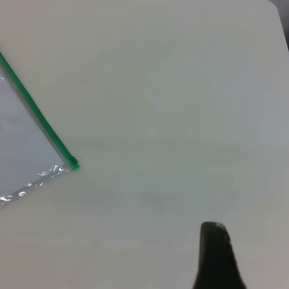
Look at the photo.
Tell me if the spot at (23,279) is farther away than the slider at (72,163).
No
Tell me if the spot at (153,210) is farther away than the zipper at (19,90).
No
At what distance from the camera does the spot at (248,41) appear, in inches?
~26.7 inches
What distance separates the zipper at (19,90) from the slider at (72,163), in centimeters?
~15.9 centimeters
